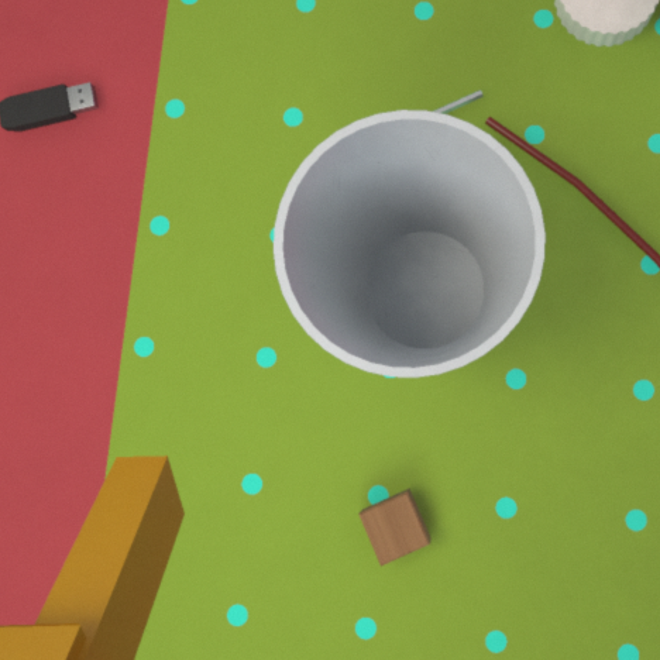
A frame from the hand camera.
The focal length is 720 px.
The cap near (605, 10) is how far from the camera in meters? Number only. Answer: 0.334
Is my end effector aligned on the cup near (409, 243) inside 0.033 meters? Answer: nope
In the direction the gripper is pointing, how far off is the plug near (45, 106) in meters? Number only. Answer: 0.246
